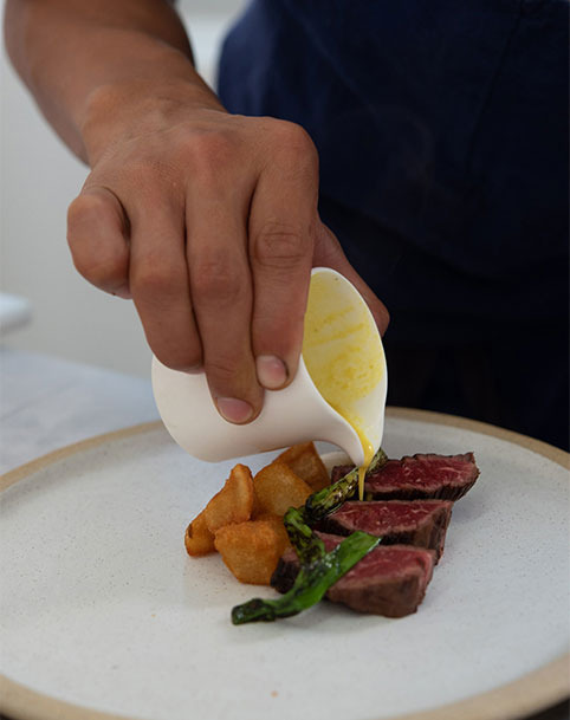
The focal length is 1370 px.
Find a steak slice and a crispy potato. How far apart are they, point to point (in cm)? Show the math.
Steak slice: pixel (371, 578), depth ≈ 54.9 cm
Crispy potato: pixel (251, 550), depth ≈ 57.3 cm
Offset across the image ≈ 5.0 cm
Depth offset = 57.3 − 54.9 = 2.4 cm
Total distance = √(offset across the image² + depth offset²) = √(5.0² + 2.4²) = 5.5 cm
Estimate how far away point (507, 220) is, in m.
0.81
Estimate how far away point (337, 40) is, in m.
0.80
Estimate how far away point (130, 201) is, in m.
0.54
